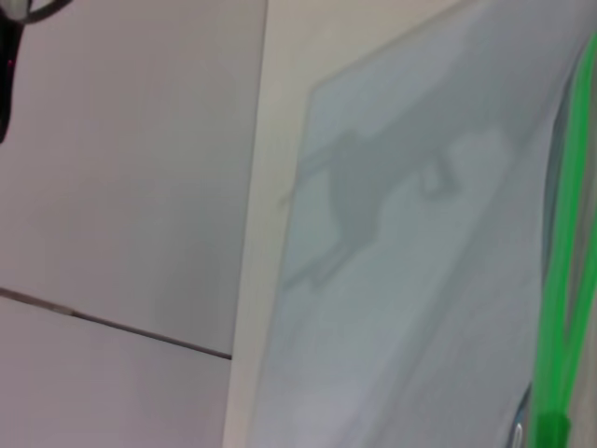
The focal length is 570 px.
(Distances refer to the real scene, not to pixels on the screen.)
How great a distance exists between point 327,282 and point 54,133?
0.691 feet

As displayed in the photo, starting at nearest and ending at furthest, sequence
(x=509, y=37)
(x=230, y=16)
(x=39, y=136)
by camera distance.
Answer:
1. (x=509, y=37)
2. (x=39, y=136)
3. (x=230, y=16)

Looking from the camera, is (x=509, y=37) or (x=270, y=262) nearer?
(x=509, y=37)

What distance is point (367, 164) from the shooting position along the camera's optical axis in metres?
0.38

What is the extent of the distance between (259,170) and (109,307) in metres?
0.19

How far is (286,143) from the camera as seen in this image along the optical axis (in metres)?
0.48

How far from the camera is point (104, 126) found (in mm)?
417

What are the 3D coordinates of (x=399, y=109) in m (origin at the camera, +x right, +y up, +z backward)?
(0.071, 0.078, -0.379)

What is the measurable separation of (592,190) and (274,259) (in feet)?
0.78

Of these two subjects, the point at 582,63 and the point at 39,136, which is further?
the point at 39,136

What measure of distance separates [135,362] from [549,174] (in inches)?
10.80

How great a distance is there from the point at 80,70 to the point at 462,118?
27.3 cm

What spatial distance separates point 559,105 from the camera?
28.0 cm

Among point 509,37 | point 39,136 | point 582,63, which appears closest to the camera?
point 582,63

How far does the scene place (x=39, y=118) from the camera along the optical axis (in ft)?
1.26

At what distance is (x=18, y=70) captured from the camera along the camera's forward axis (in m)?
0.38

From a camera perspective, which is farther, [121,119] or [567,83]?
[121,119]

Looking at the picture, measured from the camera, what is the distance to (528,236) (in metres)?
0.27

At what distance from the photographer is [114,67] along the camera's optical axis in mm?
440

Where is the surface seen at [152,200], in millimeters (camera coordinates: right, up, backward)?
(-105, 20, -426)

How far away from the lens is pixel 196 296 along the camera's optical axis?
427 mm

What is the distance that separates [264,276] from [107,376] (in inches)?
5.24

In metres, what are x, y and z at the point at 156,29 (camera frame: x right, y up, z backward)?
(-0.115, 0.167, -0.484)
